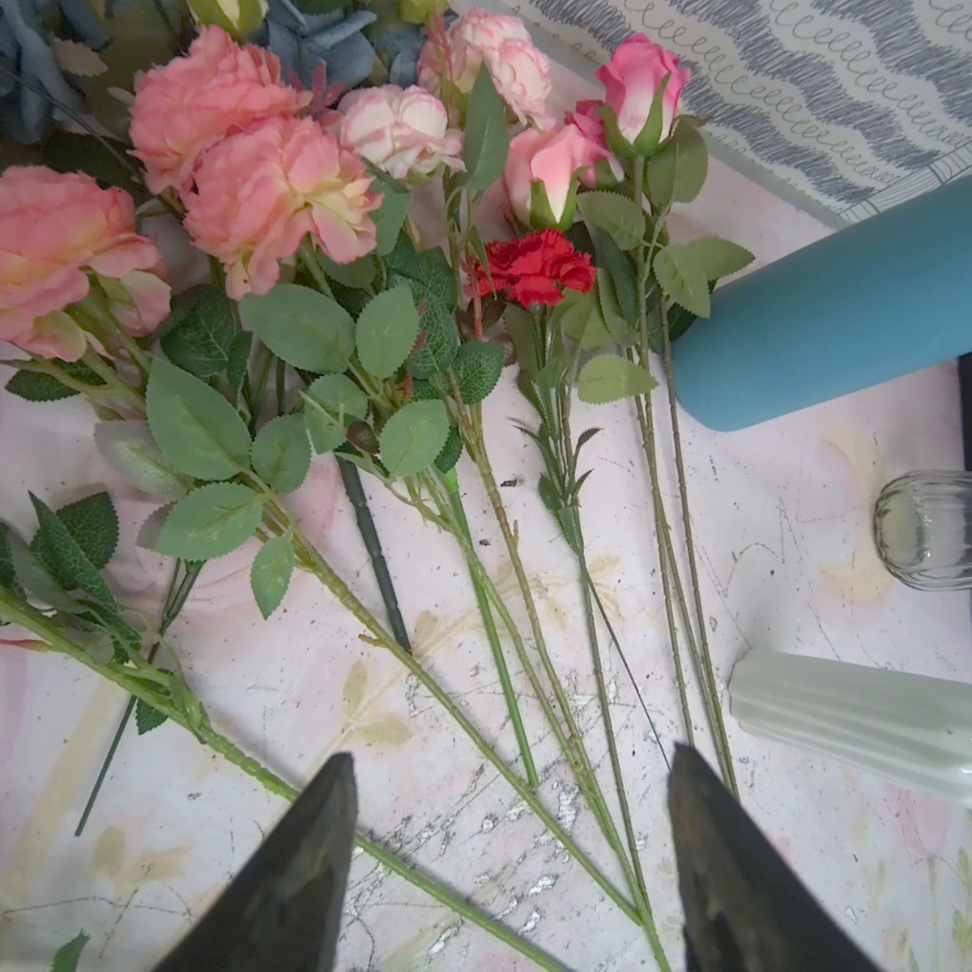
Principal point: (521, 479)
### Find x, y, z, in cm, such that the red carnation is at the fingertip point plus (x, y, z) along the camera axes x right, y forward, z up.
(1.3, 20.4, 15.7)

